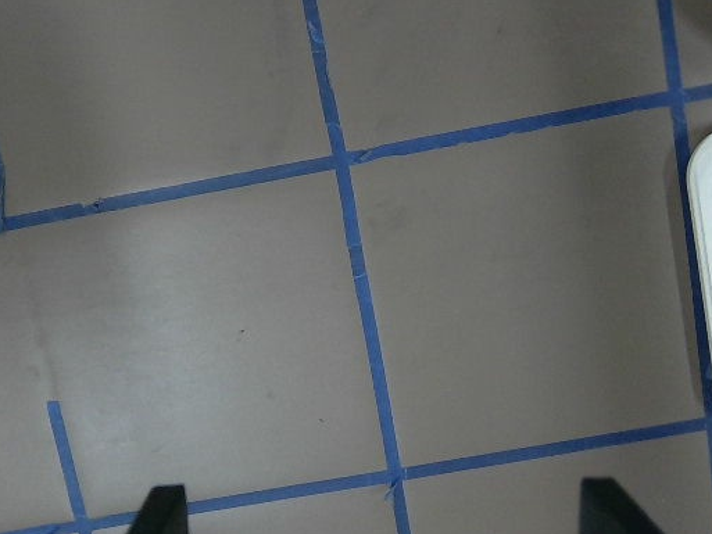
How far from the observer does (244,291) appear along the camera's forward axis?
0.474 metres

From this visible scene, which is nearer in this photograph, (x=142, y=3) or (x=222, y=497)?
(x=142, y=3)

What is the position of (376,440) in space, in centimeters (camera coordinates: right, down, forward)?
(1.6, 13.1, 49.0)

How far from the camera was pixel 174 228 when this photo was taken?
467mm

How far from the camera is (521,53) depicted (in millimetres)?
454

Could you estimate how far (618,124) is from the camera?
460 mm

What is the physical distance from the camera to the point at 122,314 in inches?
18.68

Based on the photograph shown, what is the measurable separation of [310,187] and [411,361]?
0.487 ft

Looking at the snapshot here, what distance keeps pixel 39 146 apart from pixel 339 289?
0.788 ft

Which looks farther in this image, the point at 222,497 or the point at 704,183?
the point at 222,497

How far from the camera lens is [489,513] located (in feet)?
1.635

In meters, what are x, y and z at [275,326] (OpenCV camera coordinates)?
(-0.060, 0.044, 0.478)

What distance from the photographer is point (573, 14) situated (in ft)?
1.478

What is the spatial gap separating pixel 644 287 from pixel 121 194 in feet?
1.264

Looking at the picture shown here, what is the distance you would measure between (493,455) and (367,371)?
0.380 feet

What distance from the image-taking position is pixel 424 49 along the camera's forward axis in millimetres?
453

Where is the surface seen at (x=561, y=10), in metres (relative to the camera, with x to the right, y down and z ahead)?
(0.142, -0.177, 0.450)

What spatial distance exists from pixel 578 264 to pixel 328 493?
0.253m

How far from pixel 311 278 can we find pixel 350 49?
0.165 metres

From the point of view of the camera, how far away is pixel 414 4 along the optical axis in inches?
17.67
